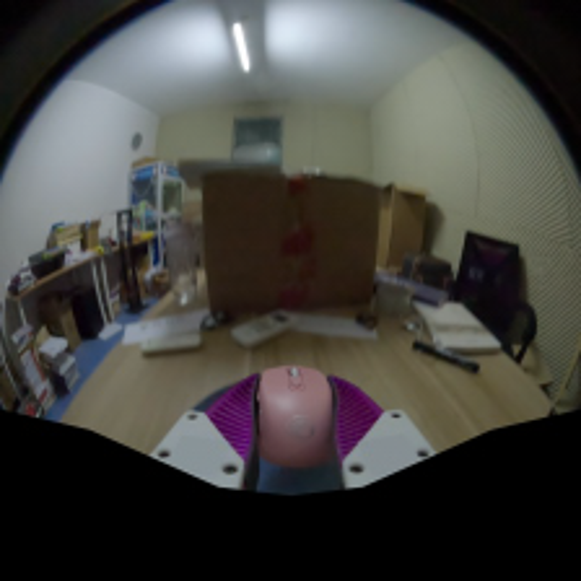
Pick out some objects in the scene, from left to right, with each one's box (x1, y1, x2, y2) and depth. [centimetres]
white paper sheet: [124, 309, 210, 345], 45.6 cm
clear plastic bottle: [163, 213, 197, 306], 52.0 cm
cardboard box: [202, 171, 379, 314], 46.8 cm
white paper sheet: [293, 314, 379, 340], 46.6 cm
cardboard box: [376, 184, 425, 272], 188.8 cm
white notebook: [412, 301, 501, 353], 39.7 cm
black marker pen: [412, 340, 480, 374], 32.4 cm

